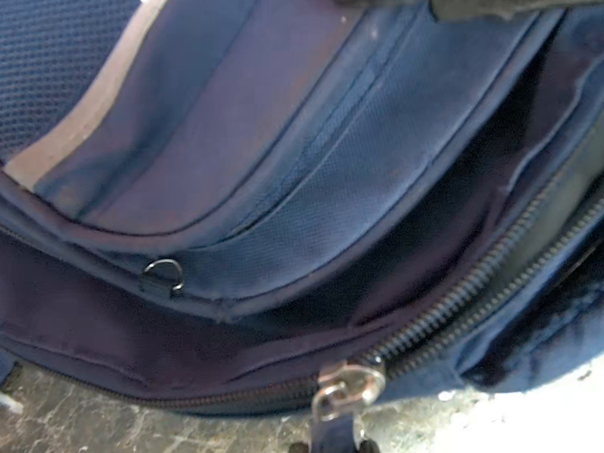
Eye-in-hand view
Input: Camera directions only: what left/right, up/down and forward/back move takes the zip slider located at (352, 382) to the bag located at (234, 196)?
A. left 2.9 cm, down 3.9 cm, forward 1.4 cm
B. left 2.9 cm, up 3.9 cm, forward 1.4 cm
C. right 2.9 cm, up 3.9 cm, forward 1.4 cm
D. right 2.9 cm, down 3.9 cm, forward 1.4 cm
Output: B
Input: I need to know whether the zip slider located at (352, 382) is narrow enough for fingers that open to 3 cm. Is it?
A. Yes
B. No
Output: A
